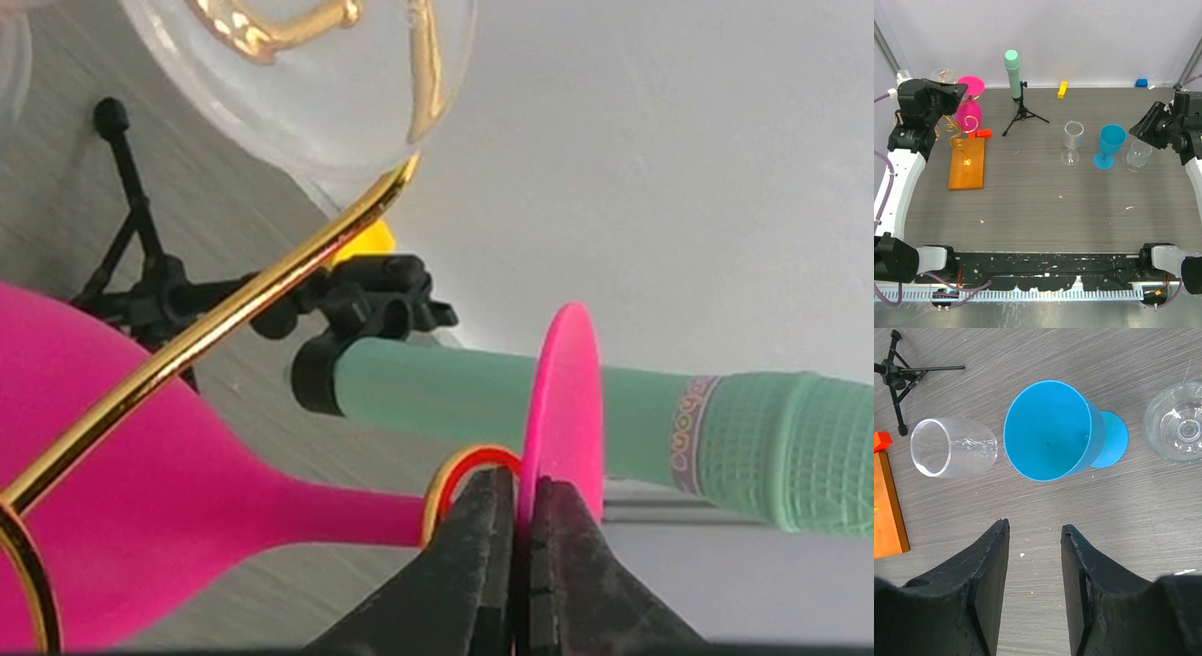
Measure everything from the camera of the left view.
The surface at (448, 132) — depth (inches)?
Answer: 24.5 in.
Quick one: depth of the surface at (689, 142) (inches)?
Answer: 22.8 in.
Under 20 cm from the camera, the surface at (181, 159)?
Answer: No.
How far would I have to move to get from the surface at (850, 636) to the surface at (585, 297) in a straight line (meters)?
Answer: 0.440 m.
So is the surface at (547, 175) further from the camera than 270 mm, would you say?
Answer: Yes.
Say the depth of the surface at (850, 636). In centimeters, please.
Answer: 87.5 cm.
